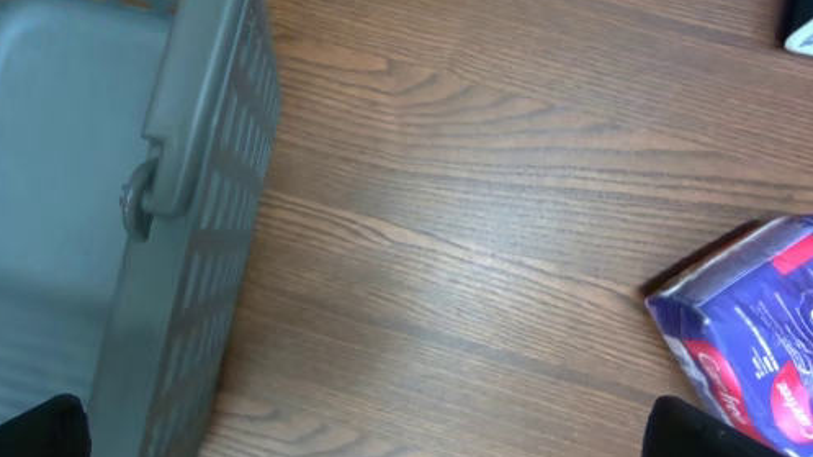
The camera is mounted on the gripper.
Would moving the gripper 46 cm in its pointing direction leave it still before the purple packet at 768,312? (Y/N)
N

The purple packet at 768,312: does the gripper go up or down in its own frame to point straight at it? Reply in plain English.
Go down.

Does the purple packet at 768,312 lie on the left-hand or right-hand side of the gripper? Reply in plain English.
Hmm, right.

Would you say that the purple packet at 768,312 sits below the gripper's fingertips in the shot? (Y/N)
N.

